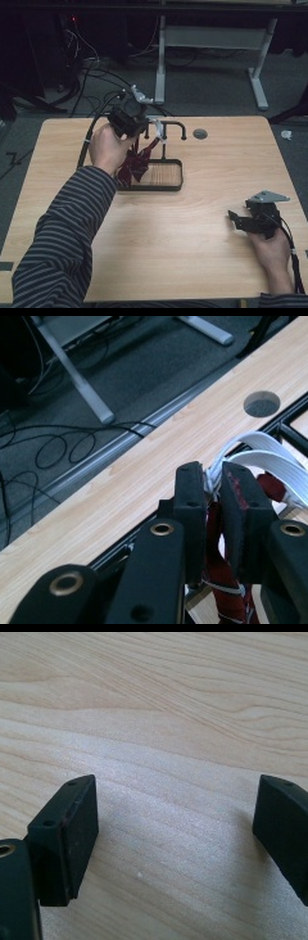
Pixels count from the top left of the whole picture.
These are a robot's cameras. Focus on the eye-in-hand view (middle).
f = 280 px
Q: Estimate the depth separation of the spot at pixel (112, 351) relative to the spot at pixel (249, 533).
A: 1.59 m
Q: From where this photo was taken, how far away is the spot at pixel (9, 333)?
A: 1.49 m
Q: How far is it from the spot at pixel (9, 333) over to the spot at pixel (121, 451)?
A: 0.88 m
